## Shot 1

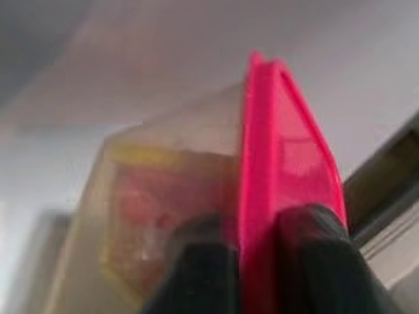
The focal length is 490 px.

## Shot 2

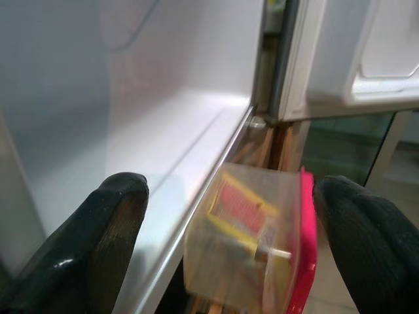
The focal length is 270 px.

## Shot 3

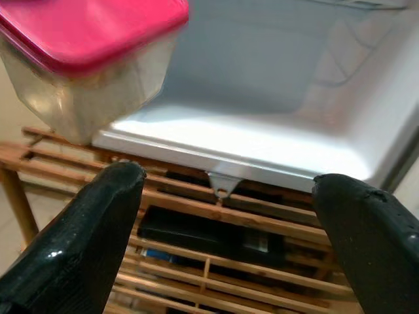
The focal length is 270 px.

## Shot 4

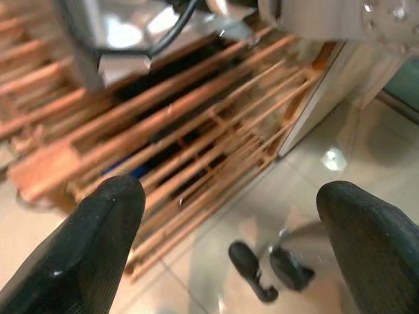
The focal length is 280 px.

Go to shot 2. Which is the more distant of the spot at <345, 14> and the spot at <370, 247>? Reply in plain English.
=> The more distant is the spot at <345, 14>.
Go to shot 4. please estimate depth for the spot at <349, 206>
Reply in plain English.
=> 0.083 metres.
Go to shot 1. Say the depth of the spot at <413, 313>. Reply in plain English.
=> Close to 0.295 metres.
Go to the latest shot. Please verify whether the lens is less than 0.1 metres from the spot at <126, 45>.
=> no
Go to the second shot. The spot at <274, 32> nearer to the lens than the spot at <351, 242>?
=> no
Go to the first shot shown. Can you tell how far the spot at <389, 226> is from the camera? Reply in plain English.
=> 0.301 metres.
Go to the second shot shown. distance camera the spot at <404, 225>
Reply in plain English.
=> It's 0.065 metres away.
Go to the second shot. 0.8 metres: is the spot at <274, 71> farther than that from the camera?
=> no
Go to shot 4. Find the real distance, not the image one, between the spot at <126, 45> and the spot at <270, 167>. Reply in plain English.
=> My estimate is 0.751 metres.
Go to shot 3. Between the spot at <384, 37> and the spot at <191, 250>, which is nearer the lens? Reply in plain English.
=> It's the spot at <384, 37>.
